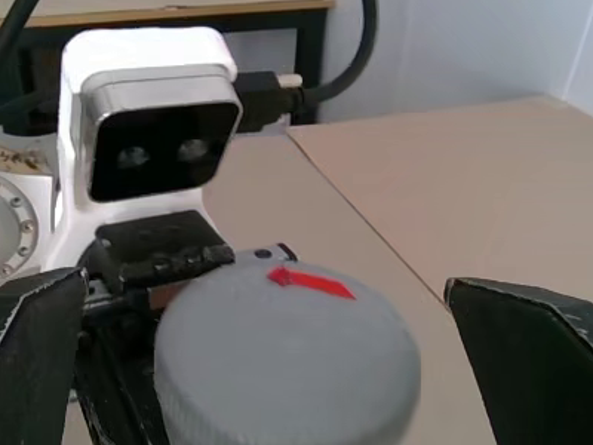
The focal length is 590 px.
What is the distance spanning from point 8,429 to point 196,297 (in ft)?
0.155

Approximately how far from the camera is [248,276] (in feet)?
0.370

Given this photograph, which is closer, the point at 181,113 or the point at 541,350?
the point at 541,350

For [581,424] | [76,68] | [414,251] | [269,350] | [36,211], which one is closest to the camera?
[581,424]

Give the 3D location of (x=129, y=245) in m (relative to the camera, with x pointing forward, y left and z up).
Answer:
(0.168, 0.049, -0.007)

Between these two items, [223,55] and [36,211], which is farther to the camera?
[36,211]

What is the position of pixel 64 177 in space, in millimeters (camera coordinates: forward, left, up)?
(171, 70, 14)

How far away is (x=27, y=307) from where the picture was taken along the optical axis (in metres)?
0.073

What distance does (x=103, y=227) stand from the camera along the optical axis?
0.575 feet

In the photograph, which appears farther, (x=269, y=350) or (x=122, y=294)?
(x=122, y=294)

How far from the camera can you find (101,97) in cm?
13.9

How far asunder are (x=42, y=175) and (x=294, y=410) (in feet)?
0.616

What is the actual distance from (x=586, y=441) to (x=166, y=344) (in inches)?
2.40

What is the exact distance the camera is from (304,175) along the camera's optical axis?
0.618 meters

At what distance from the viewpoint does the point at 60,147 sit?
17.1cm

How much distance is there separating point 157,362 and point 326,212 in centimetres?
46.6

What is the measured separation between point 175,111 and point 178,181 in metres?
0.031

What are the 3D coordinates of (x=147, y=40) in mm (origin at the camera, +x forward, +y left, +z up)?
(147, 38, 46)

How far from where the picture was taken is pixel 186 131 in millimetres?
155

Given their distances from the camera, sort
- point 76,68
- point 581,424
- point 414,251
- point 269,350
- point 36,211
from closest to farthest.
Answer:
point 581,424, point 269,350, point 76,68, point 36,211, point 414,251

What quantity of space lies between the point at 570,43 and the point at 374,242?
48.8 cm

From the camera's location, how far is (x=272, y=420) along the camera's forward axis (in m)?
0.085

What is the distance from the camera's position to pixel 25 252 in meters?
0.243
